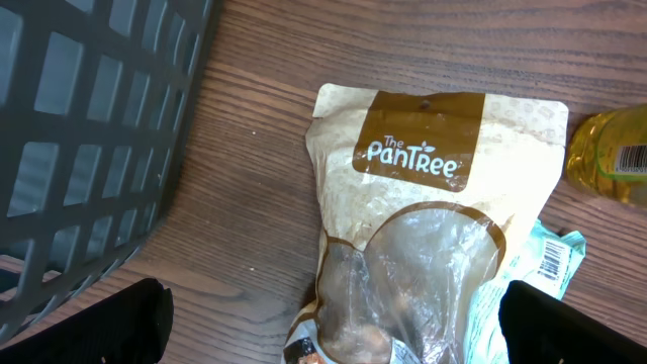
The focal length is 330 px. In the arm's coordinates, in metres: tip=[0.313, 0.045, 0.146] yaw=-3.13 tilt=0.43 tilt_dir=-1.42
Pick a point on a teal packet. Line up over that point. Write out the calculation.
Teal packet: pixel (544, 264)
Spot straight below the gripper: (335, 231)
Error right in the image ≈ 0.139 m
Error up in the image ≈ -0.023 m
Image right, in the arm's axes = (cos(yaw), sin(yaw)) = (cos(-3.13), sin(-3.13)) = (-1.000, -0.012)
Image up, in the arm's axes = (-sin(yaw), cos(yaw)) = (0.012, -1.000)
Move = error right × image right + error up × image up = 0.139 × (-1.000, -0.012) + (-0.023) × (0.012, -1.000) = (-0.139, 0.021) m
New position = tip + move = (0.313, 0.045) + (-0.139, 0.021) = (0.174, 0.066) m
Distance to move = √((-0.139)² + 0.021²) = 0.141 m
Lined up before moving (within 0.02 m)? 0.141 ≥ 0.02, so no
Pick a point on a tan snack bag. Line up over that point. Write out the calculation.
Tan snack bag: pixel (437, 163)
Spot straight below the gripper: (335, 231)
Error right in the image ≈ 0.060 m
Error up in the image ≈ 0.042 m
Image right, in the arm's axes = (cos(yaw), sin(yaw)) = (cos(-3.13), sin(-3.13)) = (-1.000, -0.012)
Image up, in the arm's axes = (-sin(yaw), cos(yaw)) = (0.012, -1.000)
Move = error right × image right + error up × image up = 0.060 × (-1.000, -0.012) + 0.042 × (0.012, -1.000) = (-0.059, -0.043) m
New position = tip + move = (0.313, 0.045) + (-0.059, -0.043) = (0.254, 0.002) m
Distance to move = √((-0.059)² + (-0.043)²) = 0.073 m
Lined up before moving (within 0.02 m)? 0.073 ≥ 0.02, so no
